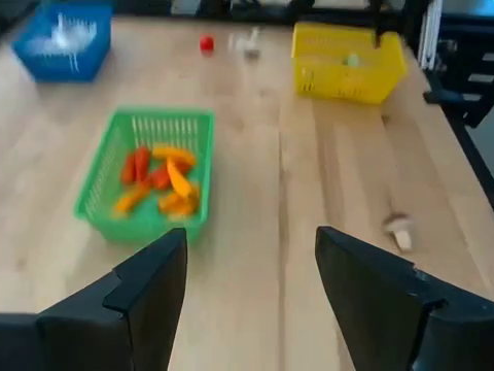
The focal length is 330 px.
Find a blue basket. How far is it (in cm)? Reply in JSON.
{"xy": [53, 68], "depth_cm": 48.1}
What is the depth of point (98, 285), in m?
0.068
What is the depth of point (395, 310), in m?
0.065
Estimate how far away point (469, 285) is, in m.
0.300
